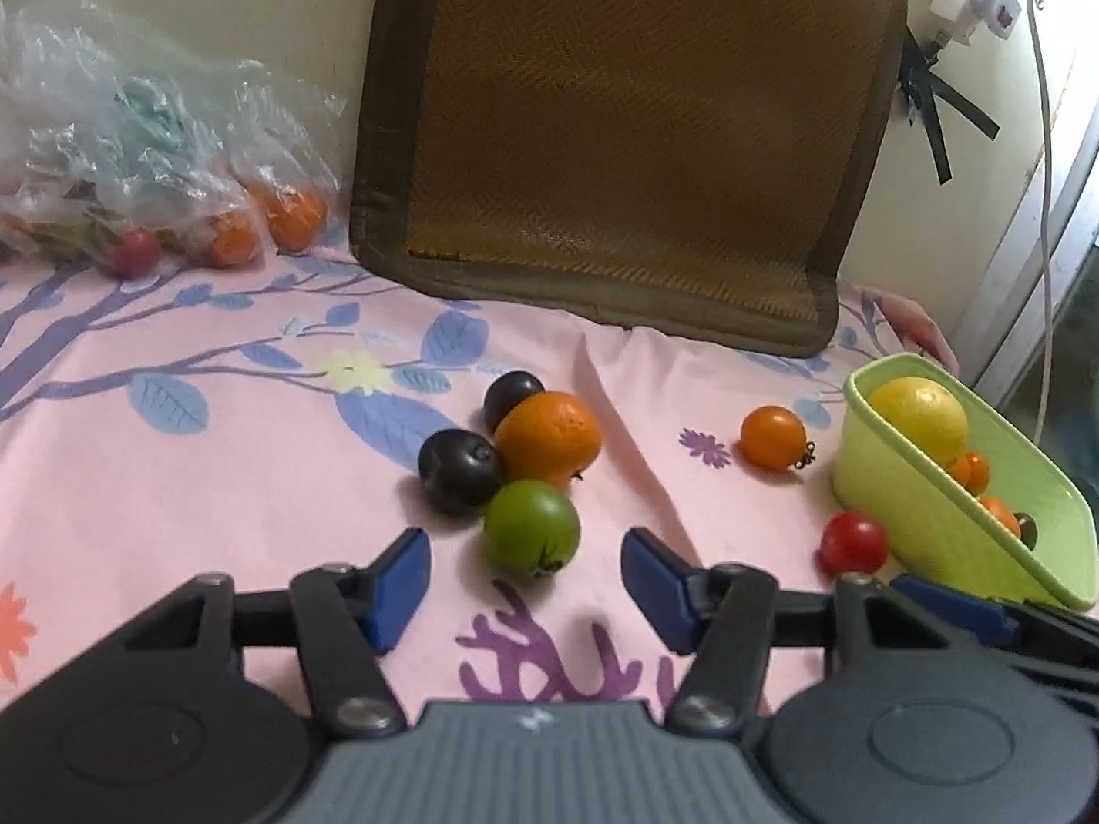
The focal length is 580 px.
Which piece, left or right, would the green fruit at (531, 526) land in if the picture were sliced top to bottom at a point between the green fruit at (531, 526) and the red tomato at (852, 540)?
left
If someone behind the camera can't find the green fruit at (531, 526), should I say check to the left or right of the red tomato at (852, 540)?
left
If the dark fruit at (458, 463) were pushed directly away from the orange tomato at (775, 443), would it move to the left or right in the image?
left
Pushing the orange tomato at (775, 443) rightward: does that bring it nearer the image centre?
no
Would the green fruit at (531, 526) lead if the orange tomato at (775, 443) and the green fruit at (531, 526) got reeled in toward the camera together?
yes
